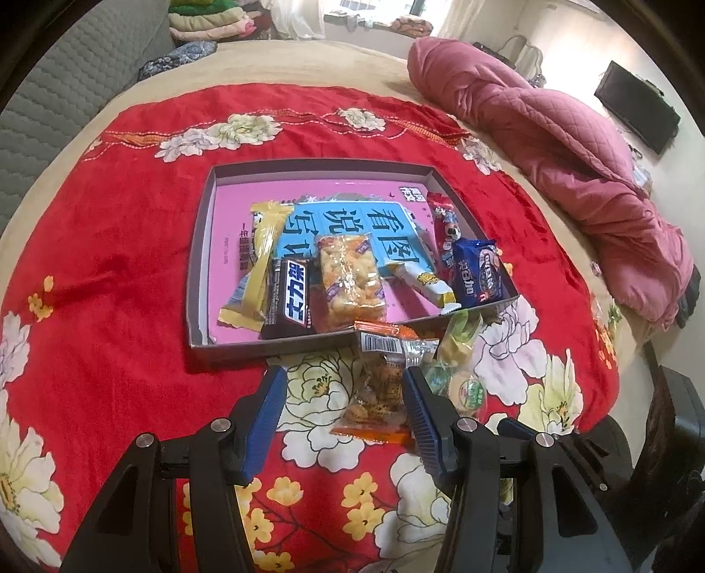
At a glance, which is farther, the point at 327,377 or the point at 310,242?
the point at 310,242

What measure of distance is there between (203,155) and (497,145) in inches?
30.55

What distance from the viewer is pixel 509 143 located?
23.00 inches

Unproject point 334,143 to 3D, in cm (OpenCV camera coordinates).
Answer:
(-2.0, -24.7, 37.1)

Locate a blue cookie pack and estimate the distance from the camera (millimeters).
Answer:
(480, 273), 232 millimeters

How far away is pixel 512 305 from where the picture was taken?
281mm

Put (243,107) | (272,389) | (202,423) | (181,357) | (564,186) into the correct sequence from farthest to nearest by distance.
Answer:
(564,186) > (243,107) > (181,357) > (202,423) > (272,389)

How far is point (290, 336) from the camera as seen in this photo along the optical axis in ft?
0.657

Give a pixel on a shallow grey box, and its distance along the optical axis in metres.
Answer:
(201, 264), 0.213 metres

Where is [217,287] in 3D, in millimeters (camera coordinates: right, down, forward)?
(-113, -13, 218)

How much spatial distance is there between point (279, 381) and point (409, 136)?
0.502 meters

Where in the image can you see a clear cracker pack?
(350, 277)

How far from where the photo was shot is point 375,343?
0.183 meters

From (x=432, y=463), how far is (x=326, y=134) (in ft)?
1.474

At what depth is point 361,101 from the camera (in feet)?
1.599

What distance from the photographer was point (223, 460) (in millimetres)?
64

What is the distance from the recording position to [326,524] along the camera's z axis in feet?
0.444

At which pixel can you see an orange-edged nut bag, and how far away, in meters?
(378, 388), 0.178 meters

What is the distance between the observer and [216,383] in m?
0.178

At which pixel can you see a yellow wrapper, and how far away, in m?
[260, 260], 0.200 m

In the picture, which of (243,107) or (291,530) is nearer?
(291,530)

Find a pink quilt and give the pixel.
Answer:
[573, 154]

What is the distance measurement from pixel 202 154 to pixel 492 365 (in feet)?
1.512
